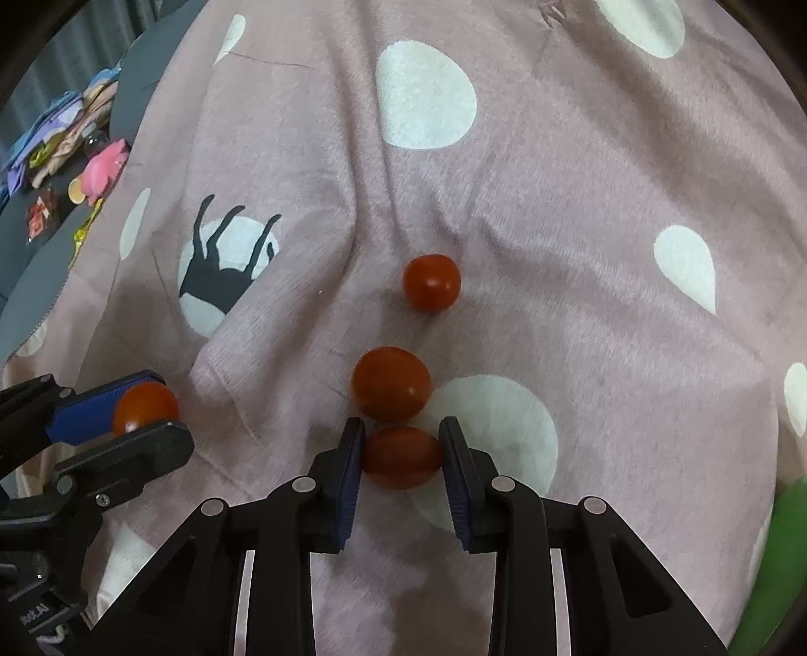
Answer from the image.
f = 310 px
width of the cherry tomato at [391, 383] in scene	0.031 metres.
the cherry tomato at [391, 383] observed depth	0.116 metres.
